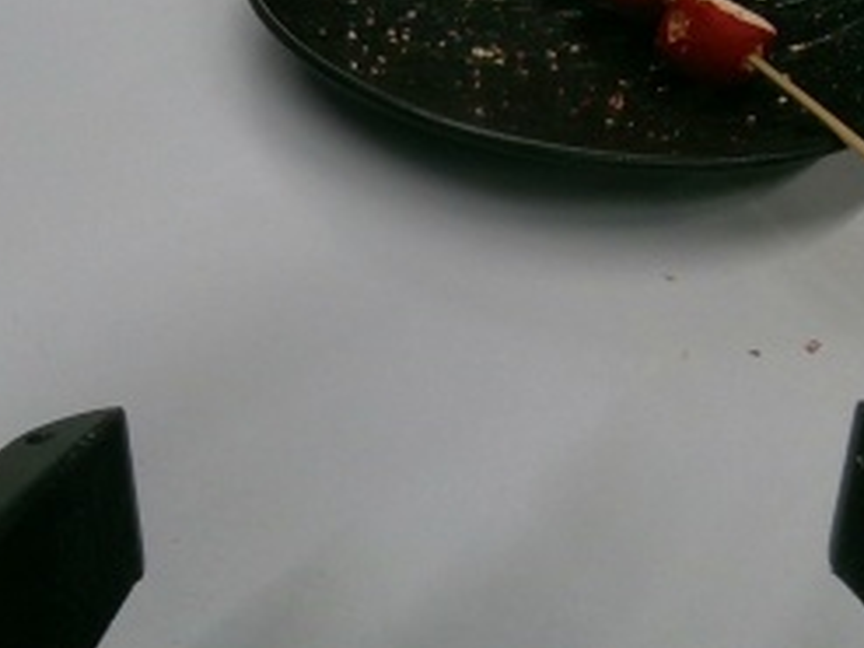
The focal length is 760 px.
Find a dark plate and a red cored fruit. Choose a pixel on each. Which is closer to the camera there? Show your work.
Dark plate: at (480, 50), depth ≈ 21.6 cm
Red cored fruit: at (718, 33), depth ≈ 19.2 cm
Comparison: 19.2 < 21.6
Closer: red cored fruit
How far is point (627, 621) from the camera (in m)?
0.13
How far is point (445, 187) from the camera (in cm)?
19.6
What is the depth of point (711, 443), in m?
0.15
